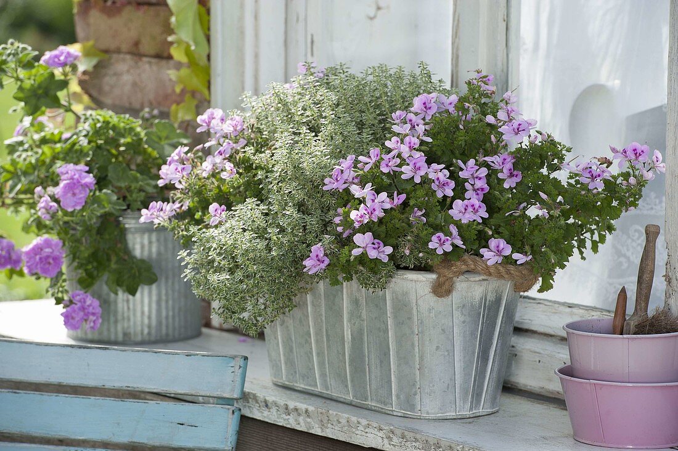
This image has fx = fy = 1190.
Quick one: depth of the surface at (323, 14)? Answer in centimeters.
189.4cm
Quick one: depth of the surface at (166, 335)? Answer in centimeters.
198.2cm
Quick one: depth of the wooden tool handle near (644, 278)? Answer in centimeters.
142.4cm
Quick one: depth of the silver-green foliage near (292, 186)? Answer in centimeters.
152.3cm
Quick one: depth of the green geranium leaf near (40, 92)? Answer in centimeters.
197.0cm
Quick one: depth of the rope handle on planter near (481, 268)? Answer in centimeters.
144.0cm
